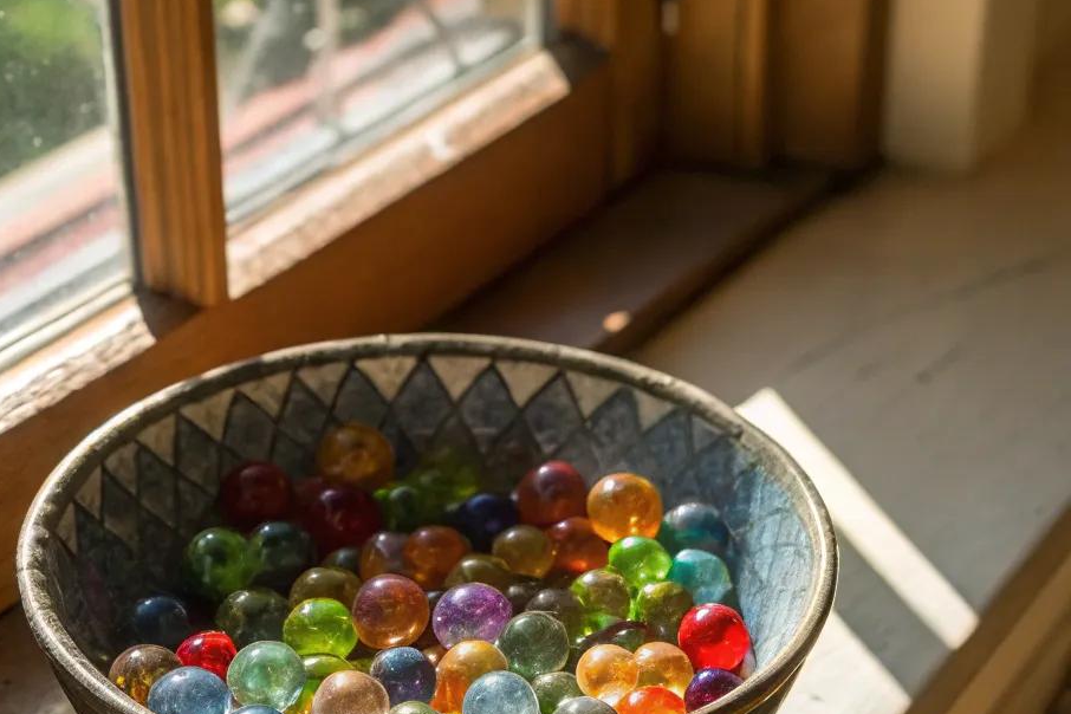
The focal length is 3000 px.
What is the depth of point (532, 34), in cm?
86.5
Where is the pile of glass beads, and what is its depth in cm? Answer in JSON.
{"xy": [436, 614], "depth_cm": 63.0}
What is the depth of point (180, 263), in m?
0.71
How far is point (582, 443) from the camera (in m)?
0.69
